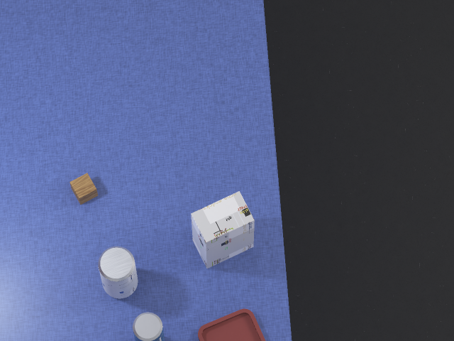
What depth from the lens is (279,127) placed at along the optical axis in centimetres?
423.2

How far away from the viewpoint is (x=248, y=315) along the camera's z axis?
3.37m

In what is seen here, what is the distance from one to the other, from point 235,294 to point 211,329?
8.2 cm

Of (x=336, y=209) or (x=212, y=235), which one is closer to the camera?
(x=212, y=235)

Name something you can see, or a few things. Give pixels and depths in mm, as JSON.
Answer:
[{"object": "cube", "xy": [84, 188], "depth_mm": 3416}]

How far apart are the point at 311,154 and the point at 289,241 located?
0.714 ft

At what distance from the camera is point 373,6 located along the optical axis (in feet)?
14.23

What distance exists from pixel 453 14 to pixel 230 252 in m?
1.21

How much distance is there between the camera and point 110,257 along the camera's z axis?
3.28 metres

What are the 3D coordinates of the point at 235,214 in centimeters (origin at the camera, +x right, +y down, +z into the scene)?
(1.5, 7.8, 326.7)

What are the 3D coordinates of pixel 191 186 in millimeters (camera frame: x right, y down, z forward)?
(-68, 30, 3456)

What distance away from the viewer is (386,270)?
4114 mm

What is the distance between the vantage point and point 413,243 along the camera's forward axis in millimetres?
4135

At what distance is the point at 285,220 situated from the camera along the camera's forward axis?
415.4 cm

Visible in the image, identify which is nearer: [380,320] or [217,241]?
[217,241]

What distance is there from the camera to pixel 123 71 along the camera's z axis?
353.7 cm

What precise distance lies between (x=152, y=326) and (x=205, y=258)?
0.649 ft

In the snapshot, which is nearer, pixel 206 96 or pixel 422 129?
pixel 206 96
